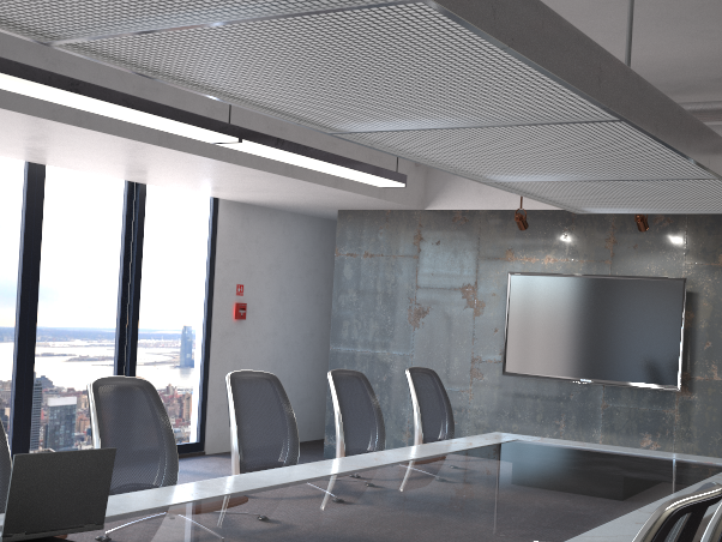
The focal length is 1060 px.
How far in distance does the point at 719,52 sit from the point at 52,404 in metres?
5.90

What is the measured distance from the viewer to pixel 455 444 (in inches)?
251

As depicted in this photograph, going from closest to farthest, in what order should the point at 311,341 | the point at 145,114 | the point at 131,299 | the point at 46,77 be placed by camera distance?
1. the point at 46,77
2. the point at 145,114
3. the point at 131,299
4. the point at 311,341

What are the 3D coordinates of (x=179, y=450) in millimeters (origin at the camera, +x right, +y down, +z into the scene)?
(-1758, 1735, 10229)

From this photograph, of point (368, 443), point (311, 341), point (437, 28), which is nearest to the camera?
point (437, 28)

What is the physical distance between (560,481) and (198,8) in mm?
3153

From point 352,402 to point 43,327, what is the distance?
3.72 metres

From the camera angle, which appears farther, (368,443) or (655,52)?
(655,52)

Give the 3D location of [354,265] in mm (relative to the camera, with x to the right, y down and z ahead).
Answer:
(-67, -53, 10766)

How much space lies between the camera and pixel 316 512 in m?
4.00

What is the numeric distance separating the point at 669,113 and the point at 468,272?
5649 millimetres

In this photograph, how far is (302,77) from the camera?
3.70m

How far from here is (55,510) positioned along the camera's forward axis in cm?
330

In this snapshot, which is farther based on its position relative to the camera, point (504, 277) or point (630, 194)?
point (504, 277)

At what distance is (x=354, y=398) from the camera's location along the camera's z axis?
6228mm

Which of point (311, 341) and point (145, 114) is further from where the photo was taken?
point (311, 341)

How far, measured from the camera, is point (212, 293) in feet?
34.8

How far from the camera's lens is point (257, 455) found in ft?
18.0

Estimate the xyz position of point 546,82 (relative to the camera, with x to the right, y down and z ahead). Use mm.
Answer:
(616, -627, 3563)

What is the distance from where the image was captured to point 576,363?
30.7 feet

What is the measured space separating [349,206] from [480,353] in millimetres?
1948

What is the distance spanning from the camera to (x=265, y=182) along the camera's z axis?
889 centimetres

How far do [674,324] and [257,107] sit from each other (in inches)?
224
